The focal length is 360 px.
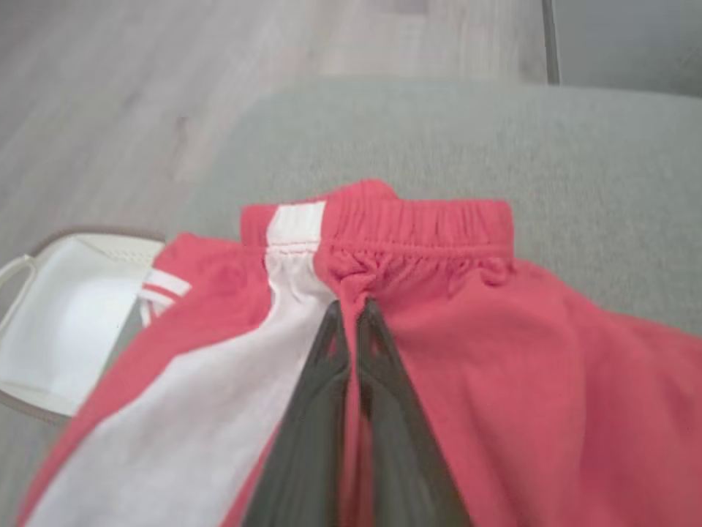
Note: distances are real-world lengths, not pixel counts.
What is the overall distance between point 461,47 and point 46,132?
3.375 feet

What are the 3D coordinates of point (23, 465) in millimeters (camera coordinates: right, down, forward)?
(-487, 298, 492)

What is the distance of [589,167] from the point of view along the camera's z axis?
0.193 metres

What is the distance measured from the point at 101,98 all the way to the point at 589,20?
1.060m

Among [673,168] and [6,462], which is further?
[6,462]

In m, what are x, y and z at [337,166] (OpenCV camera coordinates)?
(-0.008, -0.059, 0.219)

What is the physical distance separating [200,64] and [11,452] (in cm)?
90.9

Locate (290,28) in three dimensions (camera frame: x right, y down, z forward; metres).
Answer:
(-0.161, -0.628, 0.965)

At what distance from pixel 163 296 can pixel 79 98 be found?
104.9 centimetres

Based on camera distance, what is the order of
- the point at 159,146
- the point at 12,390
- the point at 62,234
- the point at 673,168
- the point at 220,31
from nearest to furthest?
the point at 673,168 → the point at 12,390 → the point at 62,234 → the point at 159,146 → the point at 220,31

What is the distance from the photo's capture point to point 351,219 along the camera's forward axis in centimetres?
13.5

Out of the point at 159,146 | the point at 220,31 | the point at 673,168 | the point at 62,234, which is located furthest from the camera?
the point at 220,31

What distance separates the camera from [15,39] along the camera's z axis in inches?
42.98

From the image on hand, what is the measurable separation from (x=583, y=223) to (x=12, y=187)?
107.5 cm

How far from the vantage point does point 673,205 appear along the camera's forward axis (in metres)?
0.175

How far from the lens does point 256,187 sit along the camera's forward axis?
224 mm

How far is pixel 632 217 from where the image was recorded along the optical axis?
6.83 inches

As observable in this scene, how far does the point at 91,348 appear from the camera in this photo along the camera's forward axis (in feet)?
1.611

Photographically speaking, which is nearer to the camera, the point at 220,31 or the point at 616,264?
the point at 616,264

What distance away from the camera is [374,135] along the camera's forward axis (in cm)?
22.8

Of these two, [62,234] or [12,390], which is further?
[62,234]

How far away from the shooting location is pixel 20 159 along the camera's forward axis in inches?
32.32

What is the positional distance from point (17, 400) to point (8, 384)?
0.040 m
